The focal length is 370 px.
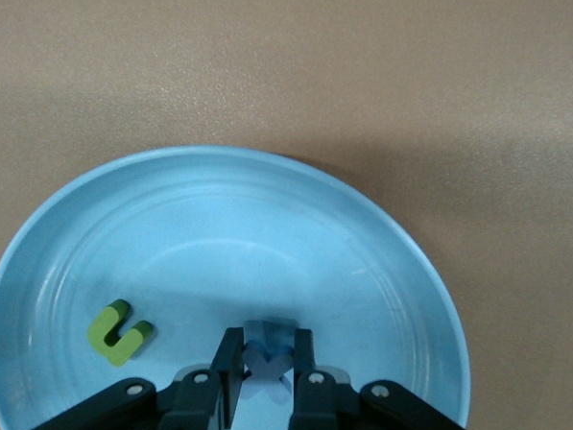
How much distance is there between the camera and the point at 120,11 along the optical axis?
0.150m

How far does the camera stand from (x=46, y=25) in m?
0.153

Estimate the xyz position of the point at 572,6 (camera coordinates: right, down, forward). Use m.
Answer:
(0.105, -0.077, 0.137)

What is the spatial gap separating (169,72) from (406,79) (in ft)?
0.313

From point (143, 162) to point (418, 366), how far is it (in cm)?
13.7

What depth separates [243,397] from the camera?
153 millimetres

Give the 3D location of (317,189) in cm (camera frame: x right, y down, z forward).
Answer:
(1.1, -0.9, 13.7)

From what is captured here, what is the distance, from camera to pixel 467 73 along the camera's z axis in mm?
144

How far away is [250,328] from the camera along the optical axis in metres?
0.167

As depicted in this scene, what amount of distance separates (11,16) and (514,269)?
0.234 m

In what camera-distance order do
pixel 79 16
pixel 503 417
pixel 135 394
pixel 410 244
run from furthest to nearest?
pixel 503 417, pixel 79 16, pixel 410 244, pixel 135 394

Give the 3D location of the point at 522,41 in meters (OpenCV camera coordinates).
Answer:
(0.090, -0.066, 0.141)

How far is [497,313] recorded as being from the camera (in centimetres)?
16.2

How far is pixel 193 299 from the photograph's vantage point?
6.59 inches

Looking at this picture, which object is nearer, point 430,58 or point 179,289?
point 430,58

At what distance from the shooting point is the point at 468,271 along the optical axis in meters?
0.159

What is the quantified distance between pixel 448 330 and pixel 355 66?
4.24 inches

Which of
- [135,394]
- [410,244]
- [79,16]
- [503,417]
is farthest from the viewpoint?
[503,417]

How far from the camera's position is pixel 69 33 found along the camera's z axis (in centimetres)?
15.3

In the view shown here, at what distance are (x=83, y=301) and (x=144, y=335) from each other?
0.033m

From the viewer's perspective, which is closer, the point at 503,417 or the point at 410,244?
the point at 410,244

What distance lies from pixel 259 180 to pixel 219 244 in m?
0.036

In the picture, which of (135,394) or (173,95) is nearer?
(135,394)
